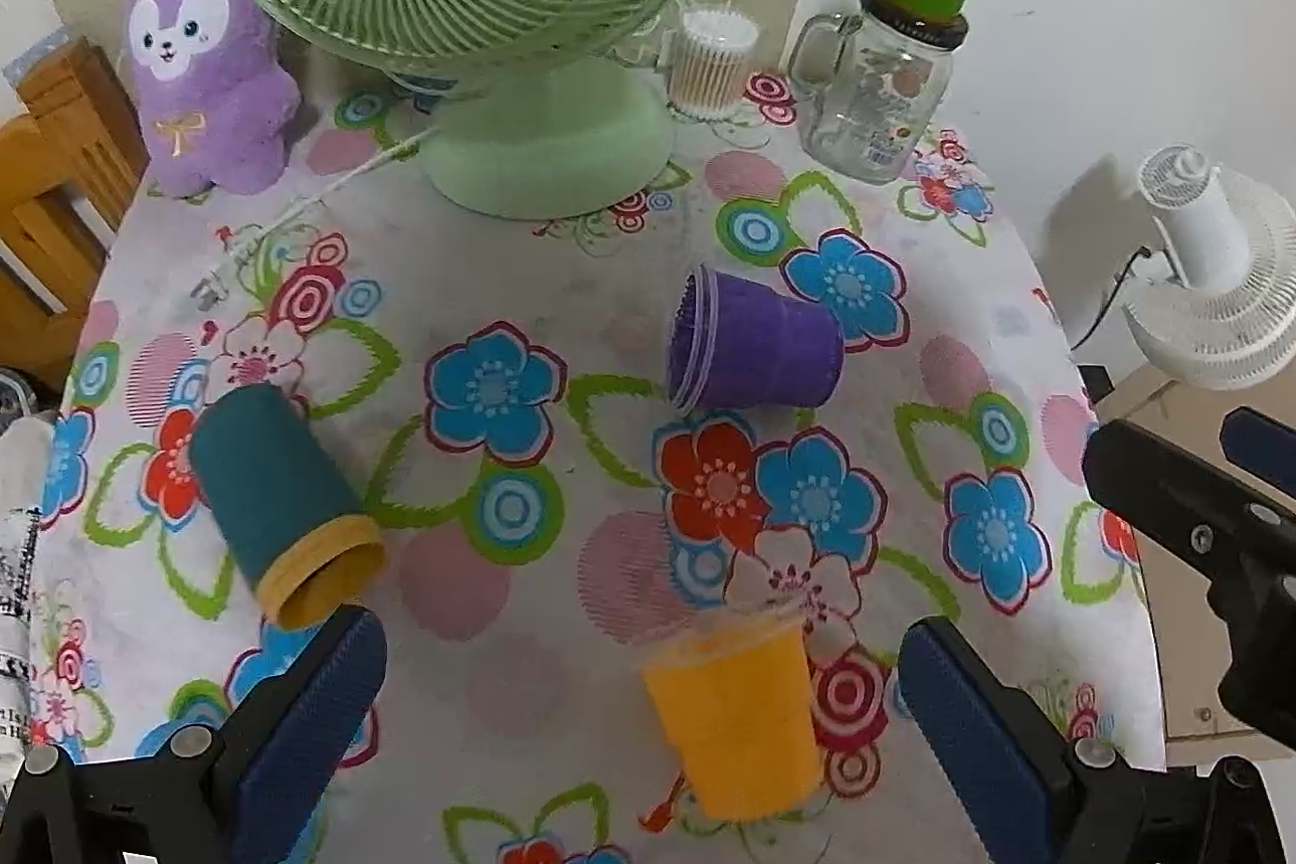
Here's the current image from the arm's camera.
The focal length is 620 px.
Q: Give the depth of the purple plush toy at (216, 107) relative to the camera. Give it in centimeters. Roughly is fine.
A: roughly 30 centimeters
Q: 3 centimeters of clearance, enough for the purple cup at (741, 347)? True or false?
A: false
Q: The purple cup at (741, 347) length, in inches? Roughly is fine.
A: roughly 3 inches
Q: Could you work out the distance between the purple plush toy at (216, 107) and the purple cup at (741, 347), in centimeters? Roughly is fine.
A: roughly 37 centimeters
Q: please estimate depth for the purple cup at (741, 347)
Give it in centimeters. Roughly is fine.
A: roughly 27 centimeters
